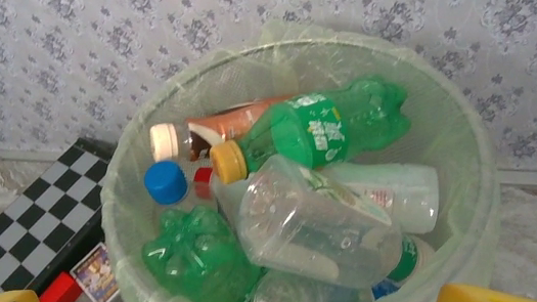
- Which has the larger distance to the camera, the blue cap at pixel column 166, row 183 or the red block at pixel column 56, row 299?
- I'd go with the red block.
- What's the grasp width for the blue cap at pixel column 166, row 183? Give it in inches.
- Somewhere near 1.2 inches.
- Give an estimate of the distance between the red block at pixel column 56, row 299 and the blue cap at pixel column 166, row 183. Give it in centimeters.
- About 35.5 centimeters.
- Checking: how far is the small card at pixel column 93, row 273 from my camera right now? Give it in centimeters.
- The camera is 56.6 centimeters from the small card at pixel column 93, row 273.
